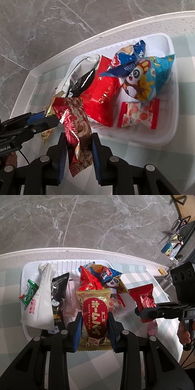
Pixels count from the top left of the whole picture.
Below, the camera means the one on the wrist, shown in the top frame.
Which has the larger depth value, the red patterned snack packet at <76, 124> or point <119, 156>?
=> Point <119, 156>
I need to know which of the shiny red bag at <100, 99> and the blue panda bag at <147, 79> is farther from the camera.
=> The shiny red bag
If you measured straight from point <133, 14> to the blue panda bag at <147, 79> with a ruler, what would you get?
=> Approximately 151 millimeters
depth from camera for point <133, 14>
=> Approximately 191 millimeters
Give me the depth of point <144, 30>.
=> Approximately 205 millimeters
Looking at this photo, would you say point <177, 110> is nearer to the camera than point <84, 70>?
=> Yes
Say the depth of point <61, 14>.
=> Approximately 226 millimeters
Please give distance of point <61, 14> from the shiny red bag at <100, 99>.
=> Approximately 220 millimeters
